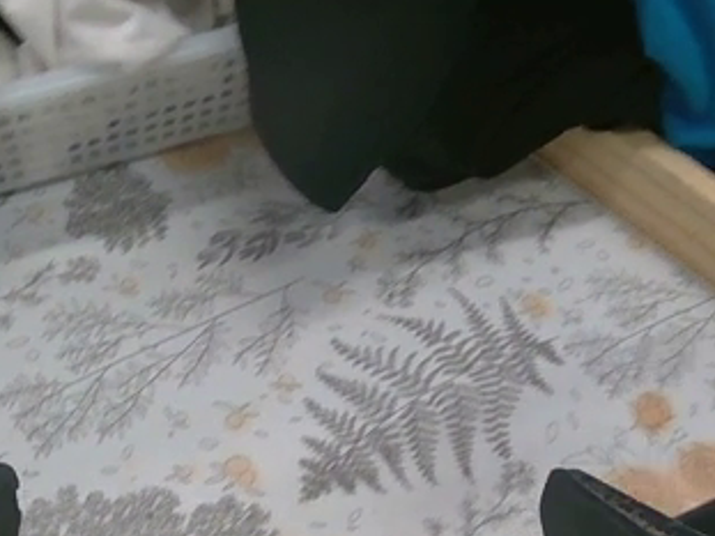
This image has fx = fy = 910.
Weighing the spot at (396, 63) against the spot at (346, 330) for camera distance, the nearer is the spot at (396, 63).
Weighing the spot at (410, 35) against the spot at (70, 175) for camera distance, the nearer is the spot at (410, 35).
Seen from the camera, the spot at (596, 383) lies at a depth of 46.8 cm.
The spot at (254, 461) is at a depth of 42.1 cm.
